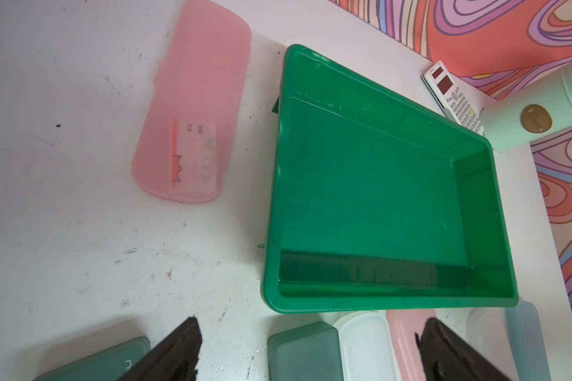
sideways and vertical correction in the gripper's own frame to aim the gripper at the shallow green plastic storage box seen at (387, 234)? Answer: 107 millimeters right and 92 millimeters down.
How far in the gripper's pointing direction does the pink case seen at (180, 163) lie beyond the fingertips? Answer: 137 millimeters.
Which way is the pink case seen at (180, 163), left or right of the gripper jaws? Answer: Left.
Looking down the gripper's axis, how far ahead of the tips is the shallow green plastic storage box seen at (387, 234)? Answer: 201 millimeters.
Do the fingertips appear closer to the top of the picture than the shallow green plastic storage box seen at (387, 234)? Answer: No.
